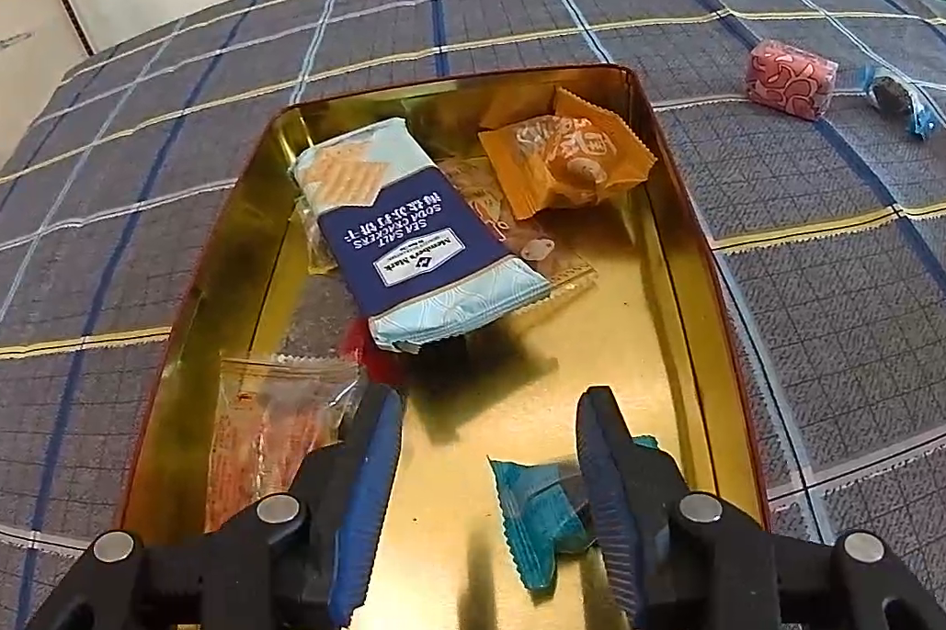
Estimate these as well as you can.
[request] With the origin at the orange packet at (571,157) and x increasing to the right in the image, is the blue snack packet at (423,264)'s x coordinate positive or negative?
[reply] Negative.
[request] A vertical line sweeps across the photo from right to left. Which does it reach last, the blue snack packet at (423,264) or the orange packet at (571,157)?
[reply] The blue snack packet.
